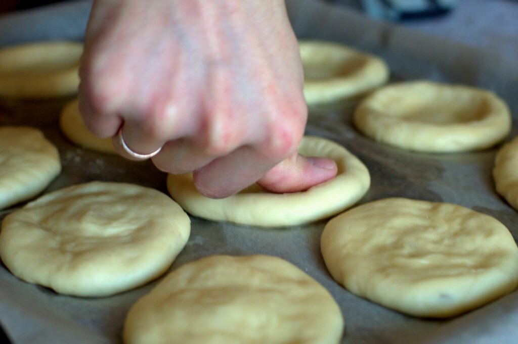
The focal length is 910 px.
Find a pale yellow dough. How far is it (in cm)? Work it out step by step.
Location: (235, 305)
Edge pixels: (129, 309), (336, 303)
Apparent size = sqrt((336 - 129)^2 + (309 - 303)^2) = 207 px
Physical size ≈ 8.6 cm
Distance from the camera = focal length * physical size / apparent size = 910 * 8.6 / 207 = 37.8 cm
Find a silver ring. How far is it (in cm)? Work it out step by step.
Location: (133, 152)
Edge pixels: (117, 135), (152, 157)
Apparent size = sqrt((152 - 117)^2 + (157 - 135)^2) = 41 px
Physical size ≈ 1.7 cm
Distance from the camera = focal length * physical size / apparent size = 910 * 1.7 / 41 = 37.7 cm
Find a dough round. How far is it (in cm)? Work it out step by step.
Location: (282, 204)
Edge pixels: (182, 207), (369, 179)
Apparent size = sqrt((369 - 182)^2 + (207 - 179)^2) = 189 px
Physical size ≈ 9.5 cm
Distance from the camera = focal length * physical size / apparent size = 910 * 9.5 / 189 = 45.7 cm
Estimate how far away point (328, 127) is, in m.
0.578
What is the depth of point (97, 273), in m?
0.399
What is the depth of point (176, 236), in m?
0.430
